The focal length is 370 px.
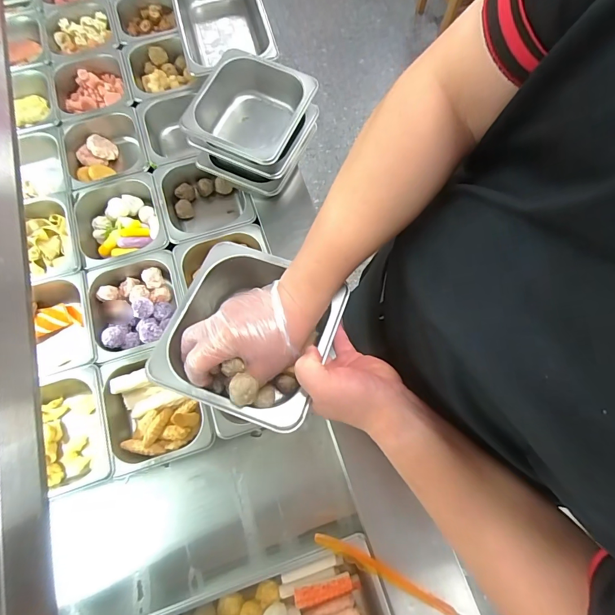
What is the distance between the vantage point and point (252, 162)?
1.876ft

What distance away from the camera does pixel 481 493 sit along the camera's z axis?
0.29 m

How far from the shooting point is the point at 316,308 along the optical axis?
0.36 meters

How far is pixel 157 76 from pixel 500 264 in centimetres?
89.2

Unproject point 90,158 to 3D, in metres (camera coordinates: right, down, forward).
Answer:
(-0.465, -0.318, 0.802)

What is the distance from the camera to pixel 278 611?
509mm

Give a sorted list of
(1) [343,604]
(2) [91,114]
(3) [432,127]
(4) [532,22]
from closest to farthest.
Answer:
(4) [532,22] < (3) [432,127] < (1) [343,604] < (2) [91,114]

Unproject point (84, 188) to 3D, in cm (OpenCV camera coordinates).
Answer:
(-43.6, -23.3, 73.4)

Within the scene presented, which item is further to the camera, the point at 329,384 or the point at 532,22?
the point at 329,384

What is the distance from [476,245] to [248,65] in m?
0.54

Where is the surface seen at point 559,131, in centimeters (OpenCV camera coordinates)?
(14.8, -10.3, 22.0)

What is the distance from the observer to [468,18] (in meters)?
0.26

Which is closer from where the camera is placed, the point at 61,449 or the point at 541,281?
the point at 541,281

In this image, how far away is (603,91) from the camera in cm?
18.4

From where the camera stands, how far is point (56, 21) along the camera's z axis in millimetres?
940

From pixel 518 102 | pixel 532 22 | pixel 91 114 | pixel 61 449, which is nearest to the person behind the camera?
pixel 532 22

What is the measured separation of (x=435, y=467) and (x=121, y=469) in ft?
1.52

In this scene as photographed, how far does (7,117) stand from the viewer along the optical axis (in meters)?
0.52

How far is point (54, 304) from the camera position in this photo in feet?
2.29

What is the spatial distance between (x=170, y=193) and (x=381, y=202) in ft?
1.88

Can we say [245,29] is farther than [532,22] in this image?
Yes

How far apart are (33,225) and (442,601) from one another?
0.91 metres

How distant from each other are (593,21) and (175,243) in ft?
2.06
